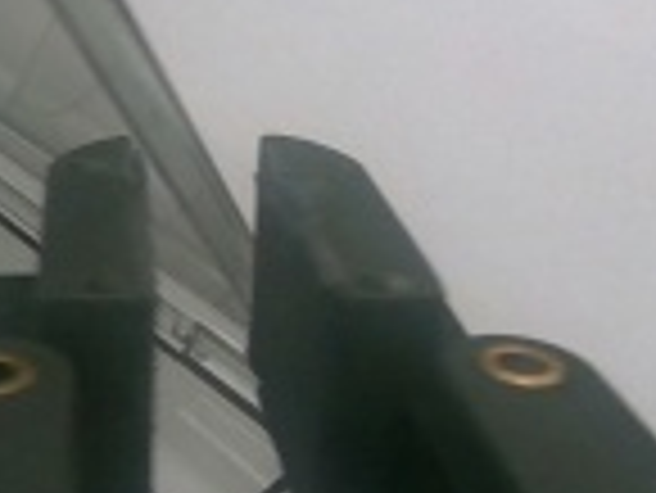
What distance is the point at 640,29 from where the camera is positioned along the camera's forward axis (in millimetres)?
331

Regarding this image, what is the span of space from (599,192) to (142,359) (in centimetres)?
21.2

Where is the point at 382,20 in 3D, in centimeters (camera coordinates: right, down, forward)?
(1.6, -7.4, 33.0)

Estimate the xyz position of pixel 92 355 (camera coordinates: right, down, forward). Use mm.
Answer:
(-19, 9, 76)

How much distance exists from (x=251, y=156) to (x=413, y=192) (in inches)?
1.79

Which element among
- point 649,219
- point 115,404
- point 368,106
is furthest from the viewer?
point 368,106

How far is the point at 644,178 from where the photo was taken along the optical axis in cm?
27.7

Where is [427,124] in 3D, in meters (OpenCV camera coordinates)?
(0.027, -0.035, 0.290)

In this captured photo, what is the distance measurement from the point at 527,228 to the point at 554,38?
0.091 m

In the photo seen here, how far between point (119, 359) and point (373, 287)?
0.072 feet

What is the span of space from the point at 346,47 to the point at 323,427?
9.67 inches

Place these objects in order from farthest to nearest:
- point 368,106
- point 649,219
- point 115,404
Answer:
point 368,106
point 649,219
point 115,404

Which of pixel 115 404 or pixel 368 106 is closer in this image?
pixel 115 404

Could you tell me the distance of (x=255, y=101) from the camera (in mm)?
295

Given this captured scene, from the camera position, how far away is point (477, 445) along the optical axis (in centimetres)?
7.2

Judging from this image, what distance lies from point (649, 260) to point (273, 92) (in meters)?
0.113

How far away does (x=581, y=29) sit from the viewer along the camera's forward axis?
33.0cm

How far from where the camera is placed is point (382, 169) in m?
0.275

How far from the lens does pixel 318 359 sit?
8.5cm

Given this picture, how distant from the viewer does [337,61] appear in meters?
0.312

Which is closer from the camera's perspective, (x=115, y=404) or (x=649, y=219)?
(x=115, y=404)

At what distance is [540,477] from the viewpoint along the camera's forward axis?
0.068 meters
